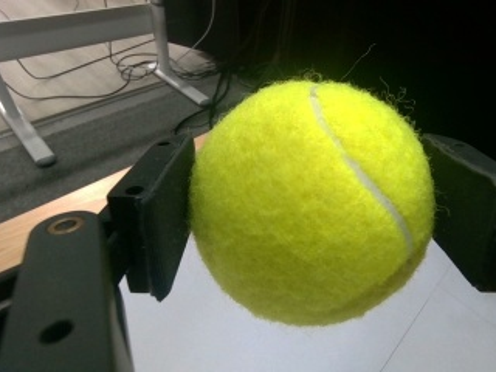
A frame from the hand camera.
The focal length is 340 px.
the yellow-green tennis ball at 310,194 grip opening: 67 millimetres
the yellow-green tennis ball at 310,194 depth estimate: 77 millimetres
